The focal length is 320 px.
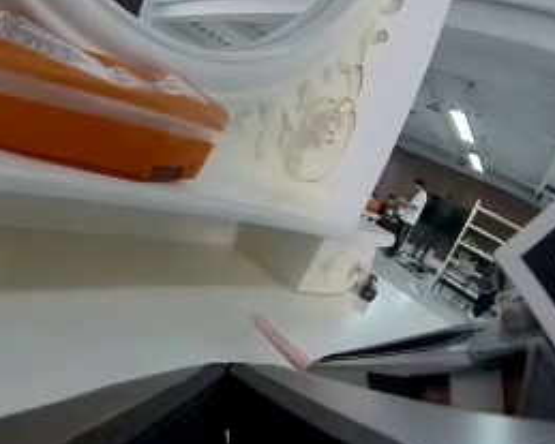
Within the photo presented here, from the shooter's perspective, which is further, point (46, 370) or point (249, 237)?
point (249, 237)

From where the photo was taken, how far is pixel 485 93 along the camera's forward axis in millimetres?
3070

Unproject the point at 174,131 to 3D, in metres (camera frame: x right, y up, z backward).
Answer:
(-0.054, 0.048, -0.161)

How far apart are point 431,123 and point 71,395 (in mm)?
4460

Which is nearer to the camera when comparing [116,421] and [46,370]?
[116,421]

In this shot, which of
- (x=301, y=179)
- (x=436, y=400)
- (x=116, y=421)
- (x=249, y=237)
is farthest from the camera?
(x=301, y=179)

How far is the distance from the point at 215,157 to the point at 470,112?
4.202 meters

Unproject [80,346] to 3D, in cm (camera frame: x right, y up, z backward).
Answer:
(-10.6, -7.0, -15.1)

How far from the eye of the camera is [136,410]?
70mm

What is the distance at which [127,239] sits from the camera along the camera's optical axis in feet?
0.945

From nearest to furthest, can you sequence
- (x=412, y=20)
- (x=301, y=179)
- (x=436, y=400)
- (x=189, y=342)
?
1. (x=436, y=400)
2. (x=189, y=342)
3. (x=301, y=179)
4. (x=412, y=20)

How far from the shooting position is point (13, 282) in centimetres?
16.2

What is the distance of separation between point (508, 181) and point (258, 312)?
4.791 m

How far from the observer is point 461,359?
114 millimetres

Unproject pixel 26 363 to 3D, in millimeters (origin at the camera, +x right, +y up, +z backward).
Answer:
(-119, -71, -122)

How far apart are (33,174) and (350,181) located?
526 mm

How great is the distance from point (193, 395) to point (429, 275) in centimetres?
455.6

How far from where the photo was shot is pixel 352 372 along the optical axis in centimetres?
14.7

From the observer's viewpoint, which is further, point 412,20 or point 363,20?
point 412,20

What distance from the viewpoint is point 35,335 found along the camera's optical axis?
140mm

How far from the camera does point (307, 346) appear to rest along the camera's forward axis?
267 millimetres

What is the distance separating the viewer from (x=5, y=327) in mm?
131

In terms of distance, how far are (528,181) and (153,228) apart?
4840 millimetres
